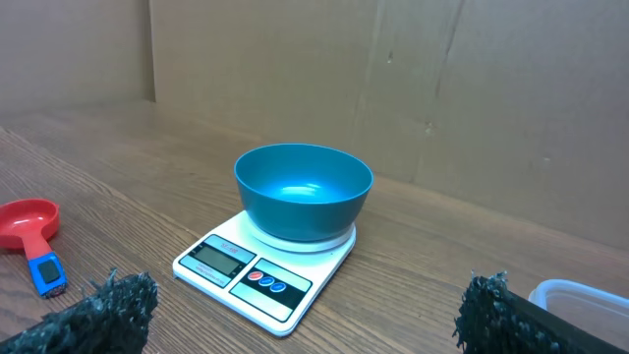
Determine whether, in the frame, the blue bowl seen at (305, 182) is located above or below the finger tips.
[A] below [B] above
[B] above
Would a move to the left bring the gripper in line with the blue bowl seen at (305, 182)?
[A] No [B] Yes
[B] Yes
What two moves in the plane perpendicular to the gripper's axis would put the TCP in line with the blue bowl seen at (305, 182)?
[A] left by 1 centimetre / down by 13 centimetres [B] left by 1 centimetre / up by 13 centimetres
[A] left by 1 centimetre / down by 13 centimetres
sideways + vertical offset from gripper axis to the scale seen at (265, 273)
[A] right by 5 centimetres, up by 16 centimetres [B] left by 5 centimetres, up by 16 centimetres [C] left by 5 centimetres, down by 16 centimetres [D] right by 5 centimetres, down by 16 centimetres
[C] left by 5 centimetres, down by 16 centimetres
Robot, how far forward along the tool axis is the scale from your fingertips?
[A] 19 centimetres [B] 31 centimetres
[A] 19 centimetres
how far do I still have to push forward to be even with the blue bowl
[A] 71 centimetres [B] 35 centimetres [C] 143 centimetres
[B] 35 centimetres
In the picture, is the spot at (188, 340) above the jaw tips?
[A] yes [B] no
[B] no
